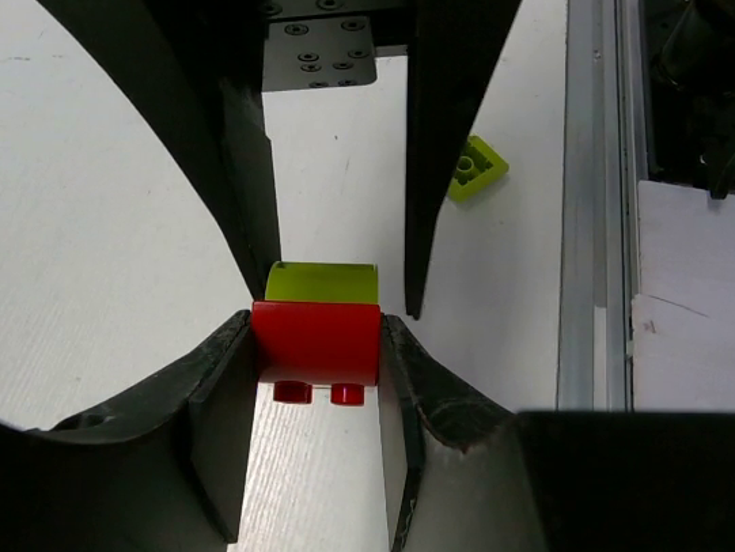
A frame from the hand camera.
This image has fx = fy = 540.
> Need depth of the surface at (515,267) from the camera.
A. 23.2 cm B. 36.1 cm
B.
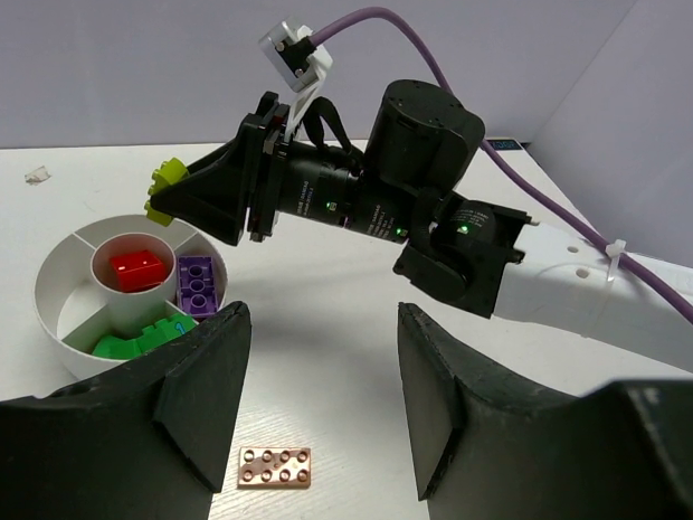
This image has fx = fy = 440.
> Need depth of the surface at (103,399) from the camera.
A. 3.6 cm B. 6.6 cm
B.
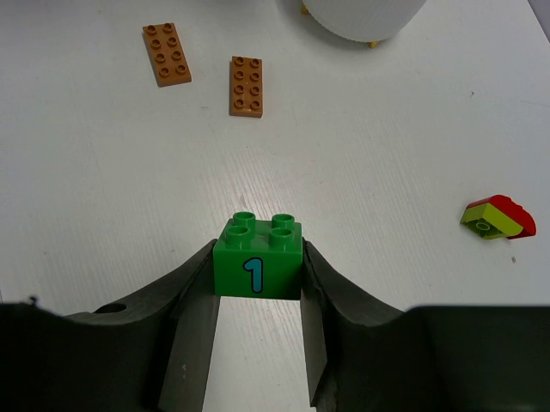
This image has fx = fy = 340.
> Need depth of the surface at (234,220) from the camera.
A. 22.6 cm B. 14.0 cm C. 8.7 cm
B.
